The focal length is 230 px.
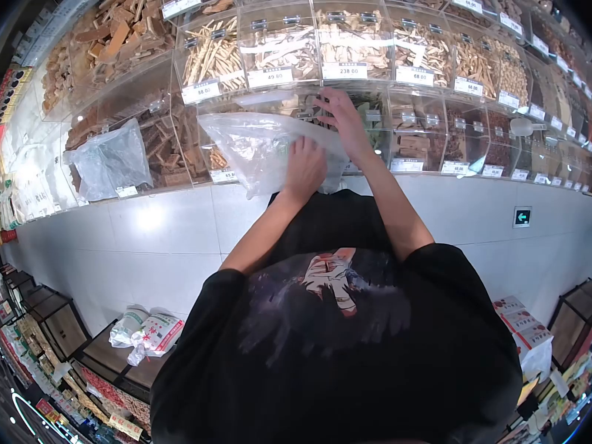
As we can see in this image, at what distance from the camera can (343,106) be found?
336mm

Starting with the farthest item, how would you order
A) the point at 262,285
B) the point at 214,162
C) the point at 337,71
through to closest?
the point at 214,162 > the point at 337,71 > the point at 262,285

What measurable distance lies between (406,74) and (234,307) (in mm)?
586

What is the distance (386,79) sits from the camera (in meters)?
0.434

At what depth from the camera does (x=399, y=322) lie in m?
0.221

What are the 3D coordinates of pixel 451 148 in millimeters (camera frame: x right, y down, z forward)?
(527, -251, 613)

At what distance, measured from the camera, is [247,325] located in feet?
0.830

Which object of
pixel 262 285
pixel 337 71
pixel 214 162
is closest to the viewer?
pixel 262 285

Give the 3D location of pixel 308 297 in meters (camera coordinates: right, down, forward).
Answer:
(0.015, 0.087, 0.256)

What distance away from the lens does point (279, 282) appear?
1.032ft

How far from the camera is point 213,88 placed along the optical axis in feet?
1.460

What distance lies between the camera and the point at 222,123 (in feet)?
1.603

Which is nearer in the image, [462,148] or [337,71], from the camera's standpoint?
[337,71]

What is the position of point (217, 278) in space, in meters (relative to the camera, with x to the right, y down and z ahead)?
(-0.129, 0.094, 0.356)

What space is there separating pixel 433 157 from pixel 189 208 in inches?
60.85

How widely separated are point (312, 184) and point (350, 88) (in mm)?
284

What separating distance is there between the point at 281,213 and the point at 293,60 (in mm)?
379

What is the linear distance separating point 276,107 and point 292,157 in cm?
21.3

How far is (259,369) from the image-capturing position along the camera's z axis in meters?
0.189

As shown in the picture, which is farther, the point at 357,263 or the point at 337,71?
the point at 337,71

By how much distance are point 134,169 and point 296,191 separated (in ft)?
1.764

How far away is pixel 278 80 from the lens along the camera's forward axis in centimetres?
44.2

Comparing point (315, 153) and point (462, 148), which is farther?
point (462, 148)
